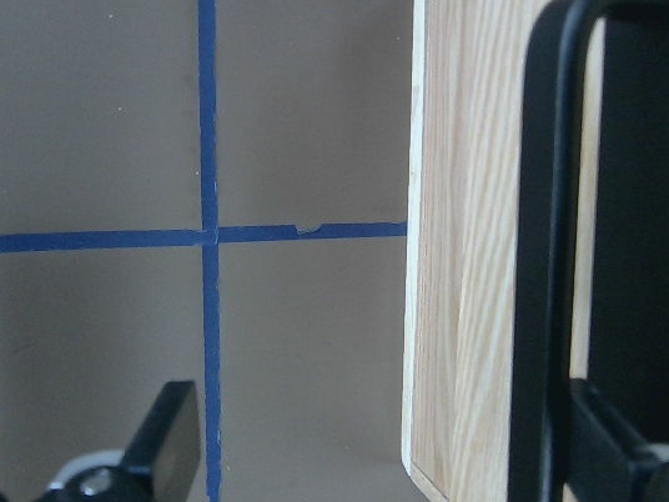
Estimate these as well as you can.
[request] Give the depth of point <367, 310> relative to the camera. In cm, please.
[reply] 39.4 centimetres
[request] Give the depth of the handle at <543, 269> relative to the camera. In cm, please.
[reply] 13.1 centimetres
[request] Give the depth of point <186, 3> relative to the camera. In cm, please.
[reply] 32.5 centimetres
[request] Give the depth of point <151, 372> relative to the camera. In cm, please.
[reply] 35.3 centimetres
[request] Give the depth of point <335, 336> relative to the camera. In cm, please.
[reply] 38.9 centimetres
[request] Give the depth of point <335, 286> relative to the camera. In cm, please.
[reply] 38.3 centimetres
